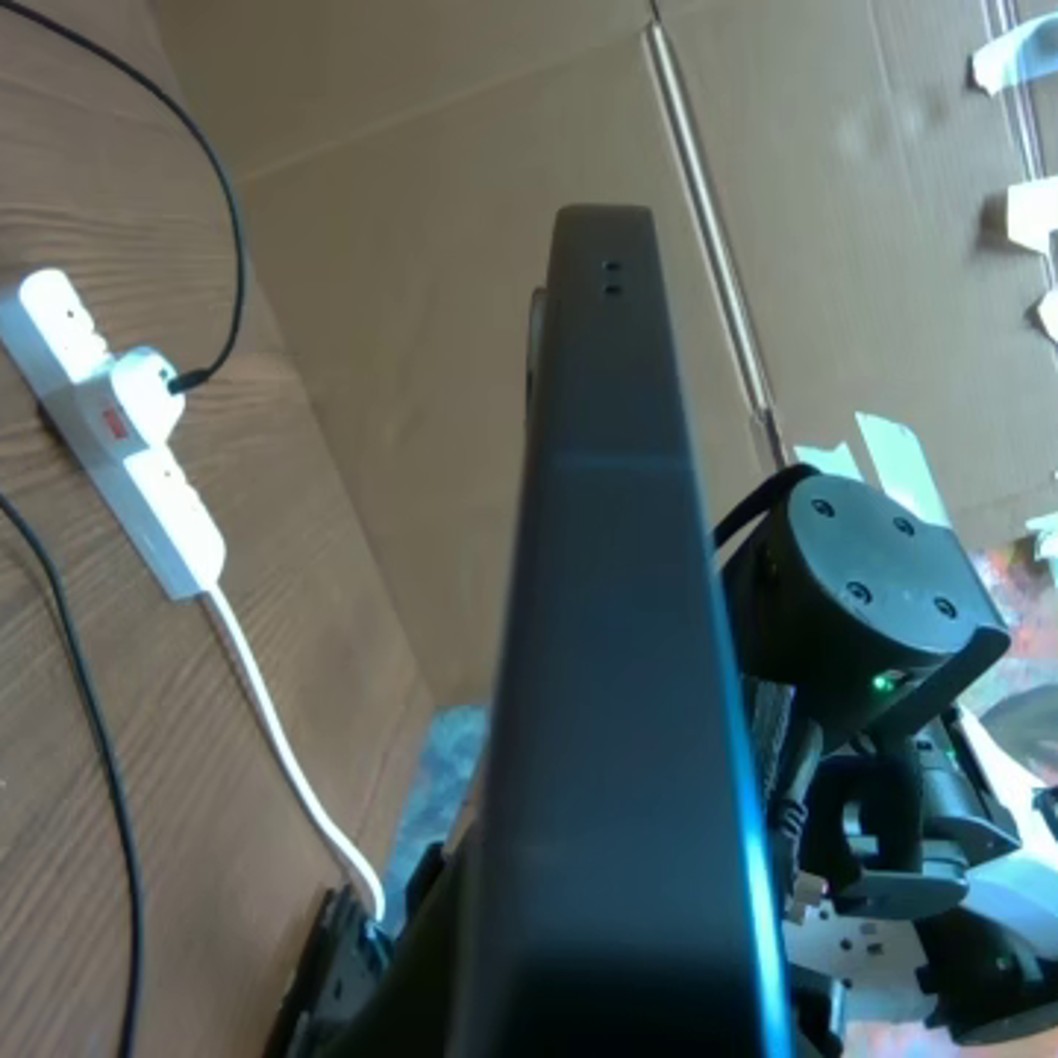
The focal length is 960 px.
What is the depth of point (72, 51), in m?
0.708
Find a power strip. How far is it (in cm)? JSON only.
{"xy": [110, 407], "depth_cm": 51.8}
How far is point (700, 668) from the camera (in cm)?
6.6
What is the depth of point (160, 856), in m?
0.500
